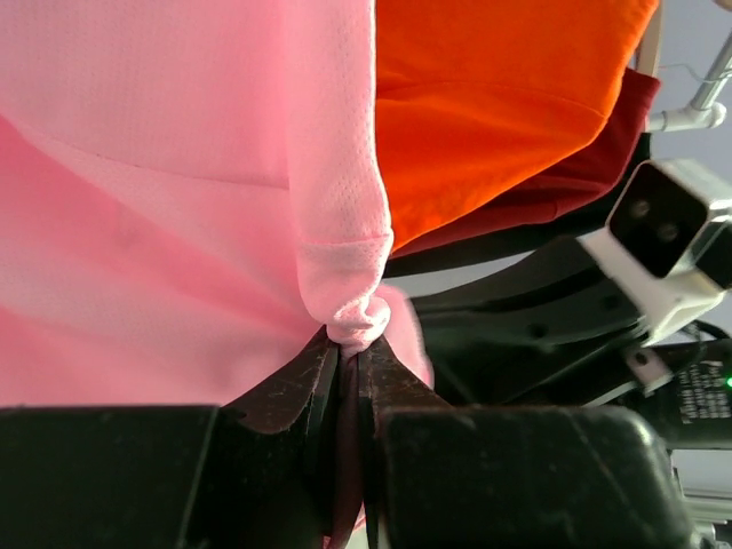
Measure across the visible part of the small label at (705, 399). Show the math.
Physical span ≈ 2.6 cm
Opposite edges: (700, 362), (708, 419)
Span in the image = sqrt((708 - 700)^2 + (419 - 362)^2) = 58 px
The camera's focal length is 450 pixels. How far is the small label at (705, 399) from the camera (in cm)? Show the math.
Depth = focal length * physical span / span in the image = 450 * 2.6 / 58 = 20.2 cm
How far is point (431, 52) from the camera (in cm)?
34.4
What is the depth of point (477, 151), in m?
0.308
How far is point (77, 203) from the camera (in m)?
0.170
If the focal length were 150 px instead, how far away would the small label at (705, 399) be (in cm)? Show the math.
Depth = focal length * physical span / span in the image = 150 * 2.6 / 58 = 6.7 cm
